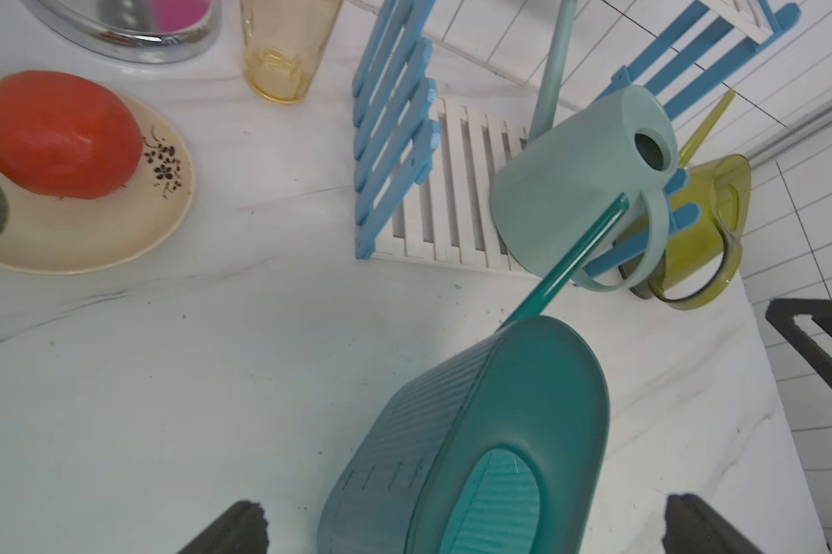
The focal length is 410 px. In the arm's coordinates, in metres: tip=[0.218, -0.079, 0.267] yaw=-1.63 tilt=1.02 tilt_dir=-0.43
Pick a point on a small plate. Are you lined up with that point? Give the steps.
Small plate: at (42, 235)
Spot straight below the gripper: (263, 499)
Offset right in the picture ≈ -0.169 m
Offset up in the picture ≈ 0.151 m
Picture right, in the arm's axes = (cos(yaw), sin(yaw)) = (cos(-1.63), sin(-1.63)) = (-0.059, -0.998)
Picture up, in the arm's axes = (-sin(yaw), cos(yaw)) = (0.998, -0.059)
Move = offset right * picture right + offset up * picture up = -0.169 * (-0.059, -0.998) + 0.151 * (0.998, -0.059) = (0.161, 0.160) m
Goal = tip + move = (0.218, -0.079) + (0.161, 0.160) = (0.379, 0.081) m
Distance to move = sqrt(0.161^2 + 0.160^2) = 0.227 m
Lined up (within 0.02 m)? 0.227 >= 0.02, so no
